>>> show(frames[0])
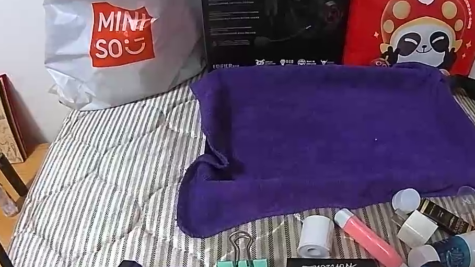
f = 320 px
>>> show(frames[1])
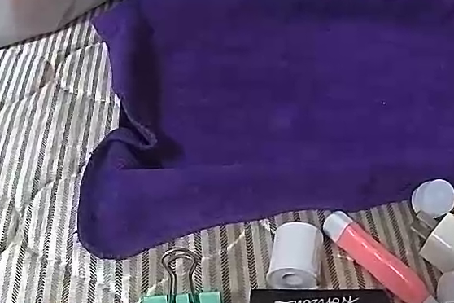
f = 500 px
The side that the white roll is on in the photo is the right.
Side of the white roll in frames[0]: right.
